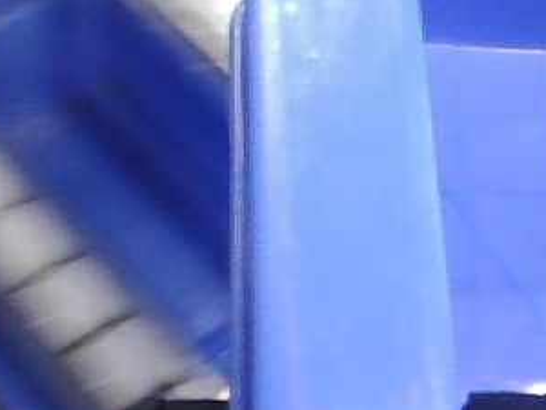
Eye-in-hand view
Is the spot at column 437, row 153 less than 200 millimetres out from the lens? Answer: no
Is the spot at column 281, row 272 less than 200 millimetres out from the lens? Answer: yes
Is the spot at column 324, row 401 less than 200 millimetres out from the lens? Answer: yes
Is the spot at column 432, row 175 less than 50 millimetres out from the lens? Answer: no
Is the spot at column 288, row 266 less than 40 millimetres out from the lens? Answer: no
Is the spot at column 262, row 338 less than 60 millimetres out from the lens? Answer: no
